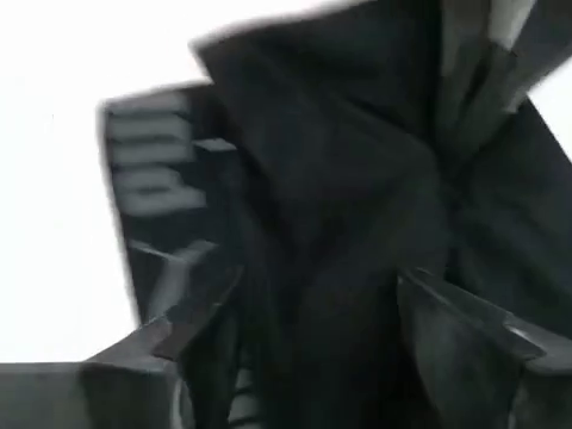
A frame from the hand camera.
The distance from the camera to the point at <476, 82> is 15 centimeters.
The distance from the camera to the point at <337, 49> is 17 centimeters.
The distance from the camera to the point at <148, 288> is 14 centimeters.
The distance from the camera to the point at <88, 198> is 16 centimeters.
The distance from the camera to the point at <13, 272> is 15 centimeters.
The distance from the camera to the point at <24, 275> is 15 centimeters.
